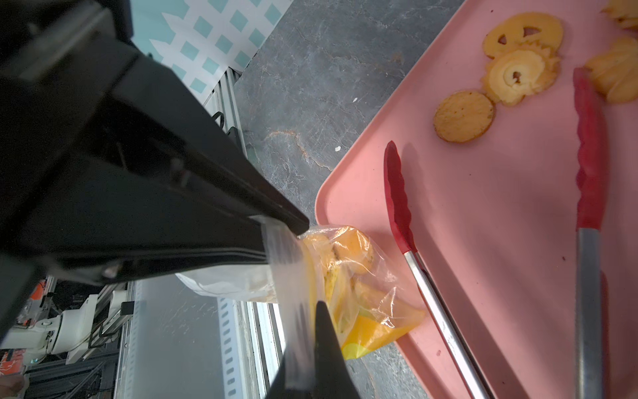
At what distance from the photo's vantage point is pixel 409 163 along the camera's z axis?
207mm

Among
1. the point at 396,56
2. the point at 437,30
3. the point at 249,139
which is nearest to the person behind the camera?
the point at 437,30

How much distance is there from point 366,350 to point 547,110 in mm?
202

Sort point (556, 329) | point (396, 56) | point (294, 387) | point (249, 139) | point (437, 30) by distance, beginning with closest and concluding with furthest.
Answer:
point (294, 387), point (556, 329), point (437, 30), point (396, 56), point (249, 139)

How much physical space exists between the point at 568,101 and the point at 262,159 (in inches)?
13.26

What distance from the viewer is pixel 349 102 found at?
276 mm

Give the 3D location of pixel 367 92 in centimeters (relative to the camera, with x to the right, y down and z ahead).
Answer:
(6.3, -11.1, 26.2)

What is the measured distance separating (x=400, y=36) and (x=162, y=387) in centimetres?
61.6

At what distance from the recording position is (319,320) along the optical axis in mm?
79

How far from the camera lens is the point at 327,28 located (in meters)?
0.341

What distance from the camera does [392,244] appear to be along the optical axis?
7.81 inches

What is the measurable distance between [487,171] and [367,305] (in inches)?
5.11

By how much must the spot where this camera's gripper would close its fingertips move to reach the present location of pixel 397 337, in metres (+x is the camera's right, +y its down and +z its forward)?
(0.061, 0.048, 0.068)

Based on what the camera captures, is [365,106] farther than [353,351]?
Yes

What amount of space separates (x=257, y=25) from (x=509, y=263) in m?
0.608

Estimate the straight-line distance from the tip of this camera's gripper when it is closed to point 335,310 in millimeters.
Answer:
51

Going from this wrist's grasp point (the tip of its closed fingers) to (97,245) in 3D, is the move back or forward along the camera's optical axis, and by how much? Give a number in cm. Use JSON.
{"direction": "back", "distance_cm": 4.5}

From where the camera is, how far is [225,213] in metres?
0.073

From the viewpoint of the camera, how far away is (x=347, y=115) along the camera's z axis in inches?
10.75

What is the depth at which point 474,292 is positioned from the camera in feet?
0.511

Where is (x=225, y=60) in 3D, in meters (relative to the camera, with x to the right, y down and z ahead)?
(-0.218, -0.306, 0.549)

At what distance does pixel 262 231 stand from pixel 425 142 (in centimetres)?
17.8

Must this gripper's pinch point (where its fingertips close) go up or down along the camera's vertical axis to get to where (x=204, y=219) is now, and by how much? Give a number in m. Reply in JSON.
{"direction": "up", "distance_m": 0.043}

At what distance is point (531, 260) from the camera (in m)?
0.141

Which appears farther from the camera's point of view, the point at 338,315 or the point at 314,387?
the point at 338,315

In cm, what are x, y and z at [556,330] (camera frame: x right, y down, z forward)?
(13.9, 7.3, 12.8)

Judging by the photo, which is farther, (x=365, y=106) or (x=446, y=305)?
(x=365, y=106)
